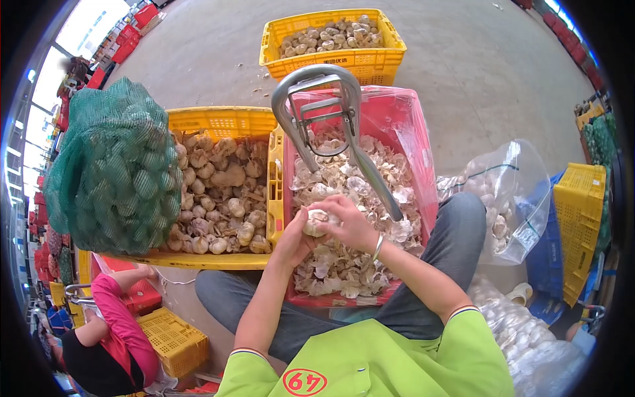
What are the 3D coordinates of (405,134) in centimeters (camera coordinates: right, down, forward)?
(27.7, -20.5, 55.9)

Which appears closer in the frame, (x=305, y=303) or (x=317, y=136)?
(x=305, y=303)

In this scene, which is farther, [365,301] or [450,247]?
[365,301]

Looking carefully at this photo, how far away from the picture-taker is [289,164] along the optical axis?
55.8cm

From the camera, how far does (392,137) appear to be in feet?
1.958

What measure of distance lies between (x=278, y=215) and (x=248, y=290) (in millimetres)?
182

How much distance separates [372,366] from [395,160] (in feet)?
1.925

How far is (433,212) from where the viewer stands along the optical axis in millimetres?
476

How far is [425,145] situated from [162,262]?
0.739 metres

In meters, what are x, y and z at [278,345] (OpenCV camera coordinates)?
(-0.083, 0.326, 0.370)

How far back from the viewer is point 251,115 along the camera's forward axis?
1.614 ft

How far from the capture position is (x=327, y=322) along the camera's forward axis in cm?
42.5

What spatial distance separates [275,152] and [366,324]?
0.434 metres

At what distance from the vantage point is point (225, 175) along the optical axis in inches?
22.98

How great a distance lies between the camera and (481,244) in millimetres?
294

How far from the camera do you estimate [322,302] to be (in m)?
0.479

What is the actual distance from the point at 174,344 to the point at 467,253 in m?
1.240

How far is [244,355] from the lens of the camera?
0.268m

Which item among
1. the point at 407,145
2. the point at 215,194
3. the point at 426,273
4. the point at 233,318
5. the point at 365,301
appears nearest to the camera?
the point at 426,273

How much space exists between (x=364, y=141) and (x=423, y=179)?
0.239 metres

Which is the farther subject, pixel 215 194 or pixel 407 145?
pixel 215 194

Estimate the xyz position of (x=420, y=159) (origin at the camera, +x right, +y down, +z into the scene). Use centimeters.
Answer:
(29.7, -11.9, 51.5)

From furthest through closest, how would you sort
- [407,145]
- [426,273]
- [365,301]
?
[407,145]
[365,301]
[426,273]
